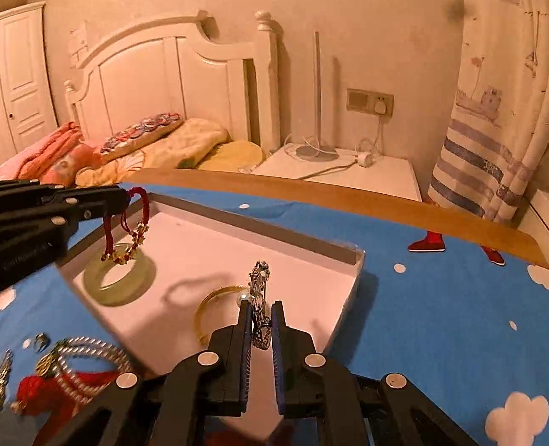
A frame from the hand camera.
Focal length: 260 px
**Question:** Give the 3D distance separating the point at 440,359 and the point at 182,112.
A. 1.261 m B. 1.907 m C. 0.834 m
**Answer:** A

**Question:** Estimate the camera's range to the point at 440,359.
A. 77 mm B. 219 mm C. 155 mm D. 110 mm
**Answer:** C

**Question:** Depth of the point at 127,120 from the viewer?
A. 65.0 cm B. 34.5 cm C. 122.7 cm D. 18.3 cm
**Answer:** C

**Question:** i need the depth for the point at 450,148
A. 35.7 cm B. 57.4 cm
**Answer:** B

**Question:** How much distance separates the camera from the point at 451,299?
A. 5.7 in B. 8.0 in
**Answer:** B

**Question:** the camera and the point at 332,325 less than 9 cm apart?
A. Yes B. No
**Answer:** B

